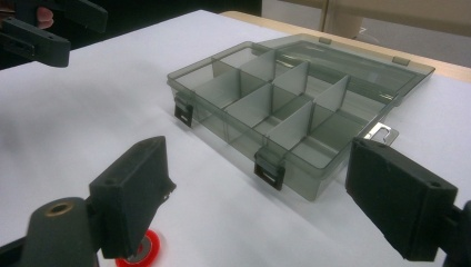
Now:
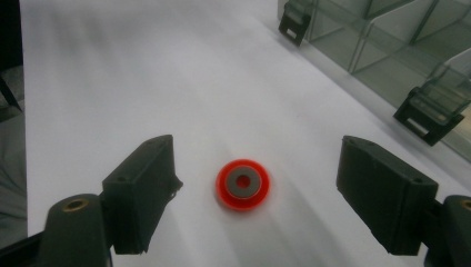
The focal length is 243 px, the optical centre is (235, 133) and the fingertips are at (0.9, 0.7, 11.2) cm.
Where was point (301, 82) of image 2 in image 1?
[192, 156]
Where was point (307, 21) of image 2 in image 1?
[190, 110]
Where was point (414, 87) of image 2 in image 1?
[256, 152]
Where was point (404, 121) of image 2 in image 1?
[261, 175]
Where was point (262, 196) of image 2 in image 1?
[152, 257]
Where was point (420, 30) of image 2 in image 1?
[272, 106]
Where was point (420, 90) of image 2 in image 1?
[258, 154]
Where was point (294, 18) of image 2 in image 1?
[182, 108]
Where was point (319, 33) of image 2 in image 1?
[205, 115]
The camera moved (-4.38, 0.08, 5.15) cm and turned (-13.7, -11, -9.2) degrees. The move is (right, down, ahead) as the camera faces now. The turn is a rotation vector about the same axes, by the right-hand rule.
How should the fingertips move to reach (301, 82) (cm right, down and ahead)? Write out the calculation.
Same point in image 1: (192, 156)
Lens distortion: small
Without the rotation = (192, 156) rotated by (13.7, 11, 9.2) degrees = (241, 94)
Shift in x = 241 − 301 = -60 px
Pixels from centre = 241 − 235 = 6 px
Depth = (focal length × move right − pixels from centre × move ahead) ÷ shift = (243 × (-4.38) − 6 × 5.15) ÷ (-60) = (-1064.34 − 30.9) ÷ (-60) = -1095.24 ÷ (-60) = 18.3 cm
Right of the camera = (x − centre x) × depth ÷ focal length = (301 − 235) × 18.3 ÷ 243 = 5.0 cm
Down from the camera = (y − centre y) × depth ÷ focal length = (82 − 133) × 18.3 ÷ 243 = -3.8 cm
Offset = (right, down, depth) − fingertips = (5.0, -3.8, 18.3) − (0.9, 0.7, 11.2) = (4.1, -4.5, 7.1) cm
Is that point where the fingertips would close? no
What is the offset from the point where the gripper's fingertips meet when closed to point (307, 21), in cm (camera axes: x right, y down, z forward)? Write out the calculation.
Same point in image 1: (190, 110)
Lens distortion: small
Without the rotation = (190, 110) rotated by (13.7, 11, 9.2) degrees = (245, 46)
Shift in x = 245 − 307 = -62 px
Pixels from centre = 245 − 235 = 10 px
Depth = (focal length × move right − pixels from centre × move ahead) ÷ shift = (243 × (-4.38) − 10 × 5.15) ÷ (-62) = (-1064.34 − 51.5) ÷ (-62) = -1115.84 ÷ (-62) = 18.0 cm
Right of the camera = (x − centre x) × depth ÷ focal length = (307 − 235) × 18.0 ÷ 243 = 5.3 cm
Down from the camera = (y − centre y) × depth ÷ focal length = (21 − 133) × 18.0 ÷ 243 = -8.3 cm
Offset = (right, down, depth) − fingertips = (5.3, -8.3, 18.0) − (0.9, 0.7, 11.2) = (4.4, -9.0, 6.8) cm
Is that point where the fingertips would close? no
